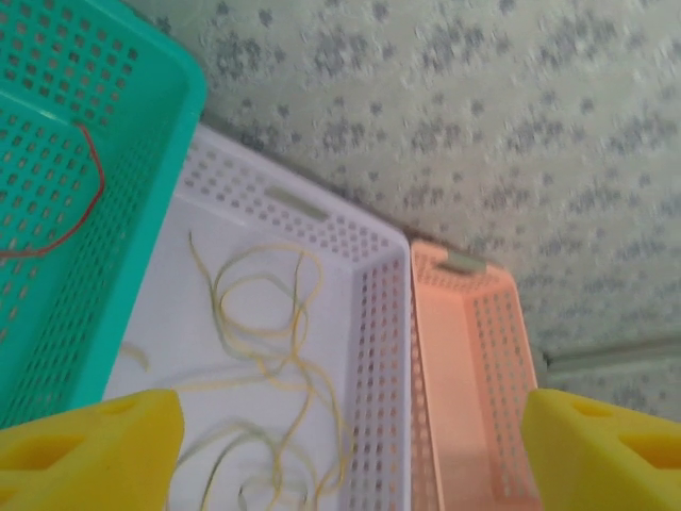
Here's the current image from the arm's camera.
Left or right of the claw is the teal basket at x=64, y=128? Left, I think.
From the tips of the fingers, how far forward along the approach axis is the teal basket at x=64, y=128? Close to 268 mm.
